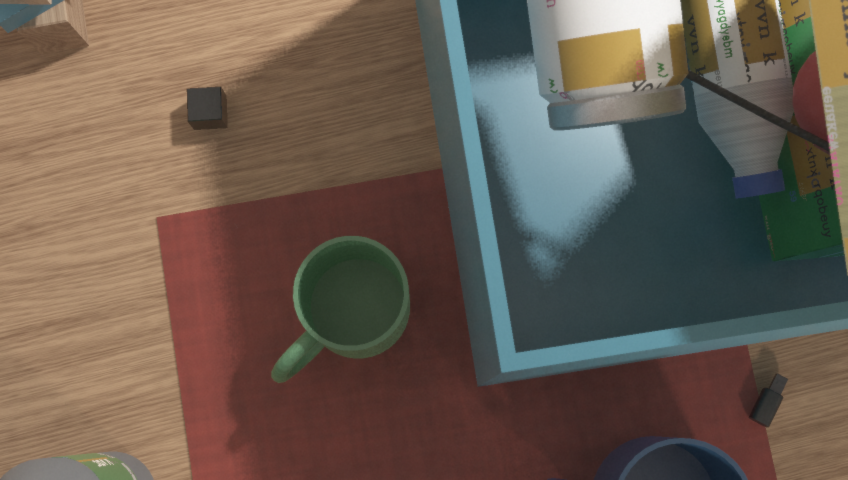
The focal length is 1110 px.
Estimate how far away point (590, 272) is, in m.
0.753
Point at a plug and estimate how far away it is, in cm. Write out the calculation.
Pixel: (768, 402)
Opposite edges: (758, 423), (781, 376)
Size in pixels = sqrt((781 - 758)**2 + (423 - 376)**2) = 52 px
True size ~ 3.5 cm
Distance from the camera = focal length * true size / size in pixels = 1110 * 3.5 / 52 = 74.7 cm
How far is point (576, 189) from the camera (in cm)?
76.2
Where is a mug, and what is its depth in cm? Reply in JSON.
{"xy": [346, 303], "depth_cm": 74.8}
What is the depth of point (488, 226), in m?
0.537
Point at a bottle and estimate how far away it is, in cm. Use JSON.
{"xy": [748, 70], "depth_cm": 66.2}
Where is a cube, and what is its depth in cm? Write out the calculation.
Pixel: (207, 108)
Opposite edges: (206, 87), (207, 128)
Size in pixels = sqrt((207 - 206)**2 + (128 - 87)**2) = 41 px
True size ~ 2.8 cm
Distance from the camera = focal length * true size / size in pixels = 1110 * 2.8 / 41 = 75.8 cm
